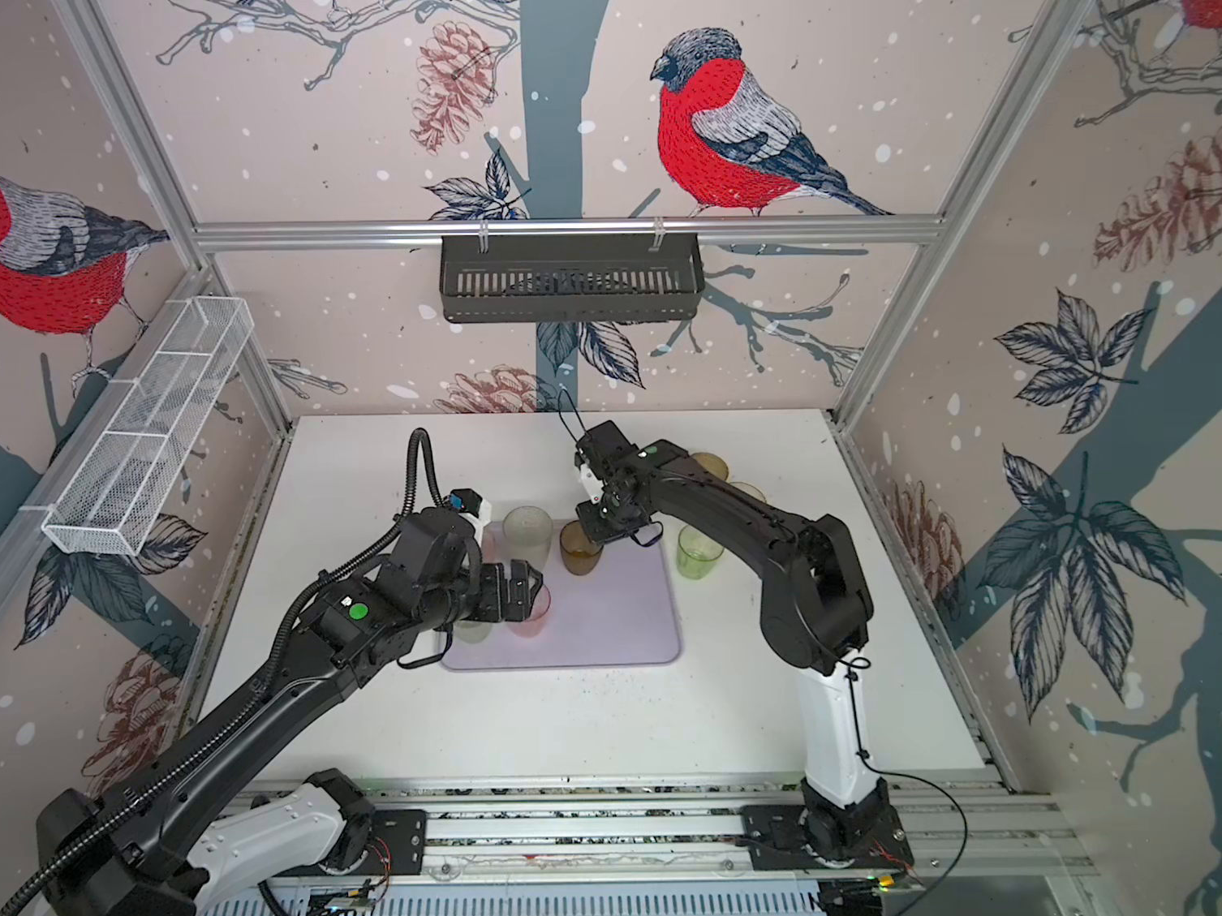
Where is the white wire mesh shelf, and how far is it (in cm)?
(109, 503), 71.0 cm
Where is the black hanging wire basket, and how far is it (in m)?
(481, 282), 0.947 m
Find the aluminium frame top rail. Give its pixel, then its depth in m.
(204, 226), 0.937 m
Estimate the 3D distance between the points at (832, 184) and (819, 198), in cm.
2.5
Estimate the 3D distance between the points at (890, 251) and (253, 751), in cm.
112.3
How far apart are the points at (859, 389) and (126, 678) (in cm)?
135.3
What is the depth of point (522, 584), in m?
0.648
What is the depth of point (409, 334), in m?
1.124
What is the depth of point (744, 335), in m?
1.137
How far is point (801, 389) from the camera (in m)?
1.217
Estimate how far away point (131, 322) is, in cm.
84.6
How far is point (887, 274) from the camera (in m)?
1.025
